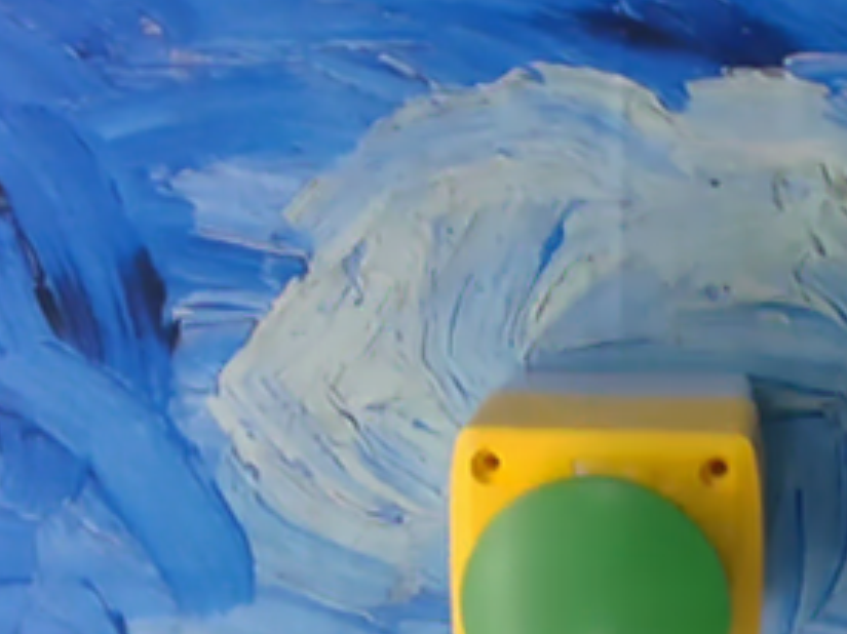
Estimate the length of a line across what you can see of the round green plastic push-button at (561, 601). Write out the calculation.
Actual span ≈ 5.8 cm
Opposite edges: (462, 605), (727, 596)
Span in pixels = sqrt((727 - 462)^2 + (605 - 596)^2) = 265 px
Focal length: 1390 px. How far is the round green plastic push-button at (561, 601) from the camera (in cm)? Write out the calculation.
Distance = focal length * actual span / span in pixels = 1390 * 5.8 / 265 = 30.4 cm
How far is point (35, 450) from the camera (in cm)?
40.2
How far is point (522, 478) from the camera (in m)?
0.319
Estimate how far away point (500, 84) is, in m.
0.370
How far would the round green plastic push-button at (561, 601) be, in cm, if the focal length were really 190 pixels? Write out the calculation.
Distance = focal length * actual span / span in pixels = 190 * 5.8 / 265 = 4.2 cm
